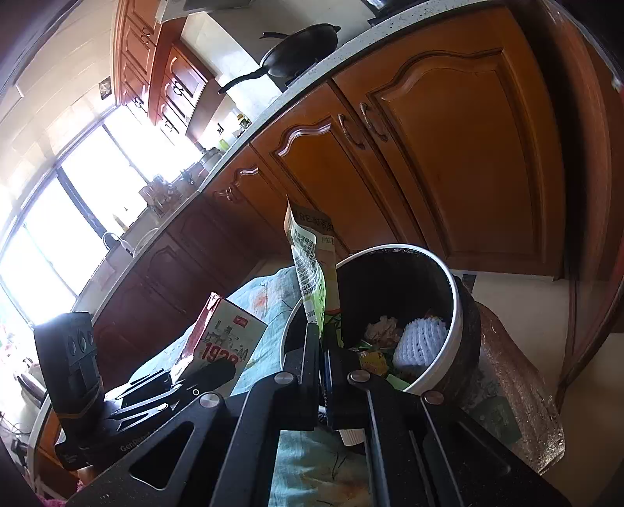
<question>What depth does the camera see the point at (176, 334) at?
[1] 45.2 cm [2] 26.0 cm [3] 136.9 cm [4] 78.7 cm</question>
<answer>[3] 136.9 cm</answer>
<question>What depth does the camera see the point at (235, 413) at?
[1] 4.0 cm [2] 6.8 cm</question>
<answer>[2] 6.8 cm</answer>
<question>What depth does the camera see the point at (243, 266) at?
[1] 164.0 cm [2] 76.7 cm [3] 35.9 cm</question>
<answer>[1] 164.0 cm</answer>
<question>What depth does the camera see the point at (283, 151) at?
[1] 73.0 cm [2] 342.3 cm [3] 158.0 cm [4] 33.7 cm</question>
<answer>[1] 73.0 cm</answer>
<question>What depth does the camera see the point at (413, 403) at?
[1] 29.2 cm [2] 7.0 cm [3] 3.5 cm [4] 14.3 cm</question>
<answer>[2] 7.0 cm</answer>
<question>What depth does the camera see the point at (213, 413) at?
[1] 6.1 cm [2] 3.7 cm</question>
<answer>[1] 6.1 cm</answer>
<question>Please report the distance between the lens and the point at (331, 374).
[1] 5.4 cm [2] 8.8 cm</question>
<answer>[2] 8.8 cm</answer>
